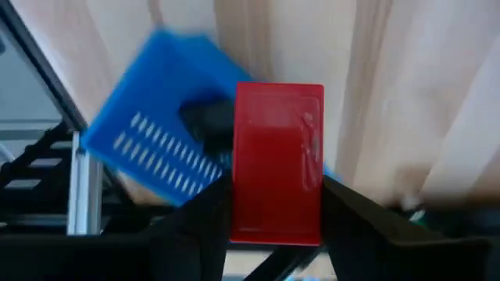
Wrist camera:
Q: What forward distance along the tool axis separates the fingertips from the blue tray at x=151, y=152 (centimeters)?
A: The blue tray at x=151, y=152 is 9.9 cm ahead.
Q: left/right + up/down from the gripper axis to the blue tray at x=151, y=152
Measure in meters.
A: The gripper should go 0.093 m to the left and 0.027 m down.
